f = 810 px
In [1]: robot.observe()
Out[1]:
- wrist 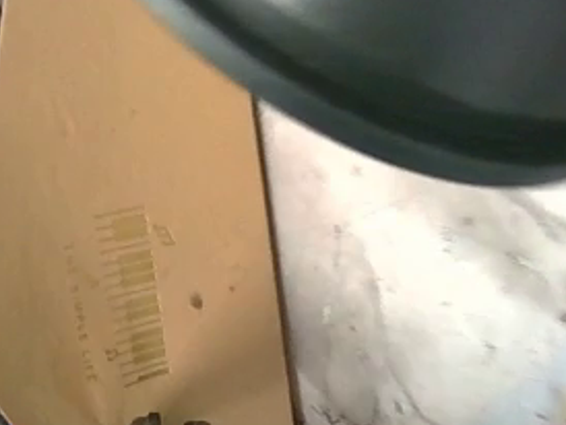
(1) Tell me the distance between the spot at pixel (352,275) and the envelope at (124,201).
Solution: about 4.2cm
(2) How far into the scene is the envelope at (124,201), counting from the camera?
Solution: about 14.5cm
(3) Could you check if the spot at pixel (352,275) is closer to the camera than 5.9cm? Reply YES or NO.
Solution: NO
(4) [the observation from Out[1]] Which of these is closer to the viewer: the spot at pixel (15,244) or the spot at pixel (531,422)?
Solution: the spot at pixel (531,422)
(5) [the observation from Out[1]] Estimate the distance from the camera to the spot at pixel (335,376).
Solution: about 14.8cm
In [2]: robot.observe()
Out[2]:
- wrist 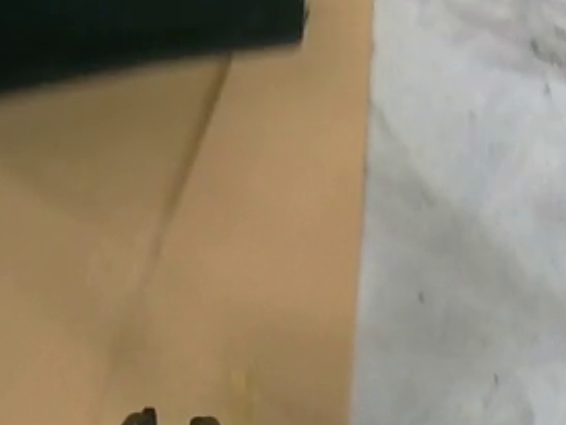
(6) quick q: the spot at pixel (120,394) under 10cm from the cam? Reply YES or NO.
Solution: NO
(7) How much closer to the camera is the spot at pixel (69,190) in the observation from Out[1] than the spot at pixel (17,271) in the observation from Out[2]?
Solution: 3.7cm
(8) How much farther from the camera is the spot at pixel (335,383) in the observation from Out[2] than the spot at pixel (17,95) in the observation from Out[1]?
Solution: 3.9cm
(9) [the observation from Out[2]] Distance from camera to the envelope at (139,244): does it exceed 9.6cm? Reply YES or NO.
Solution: YES
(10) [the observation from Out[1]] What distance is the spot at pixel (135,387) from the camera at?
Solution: about 15.1cm
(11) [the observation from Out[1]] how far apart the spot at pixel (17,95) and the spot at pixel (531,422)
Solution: about 10.1cm
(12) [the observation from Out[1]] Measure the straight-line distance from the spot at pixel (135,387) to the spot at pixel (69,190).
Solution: about 3.9cm
